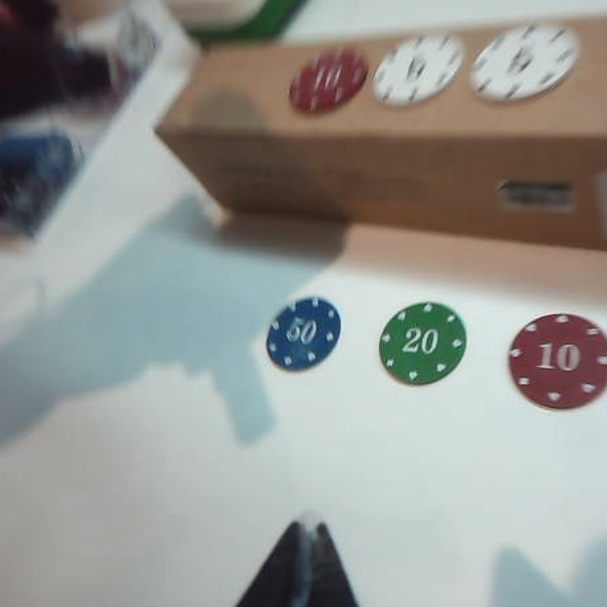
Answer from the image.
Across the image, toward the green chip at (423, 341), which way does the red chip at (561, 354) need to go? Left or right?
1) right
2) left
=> 2) left
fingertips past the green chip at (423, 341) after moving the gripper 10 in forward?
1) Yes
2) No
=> 1) Yes
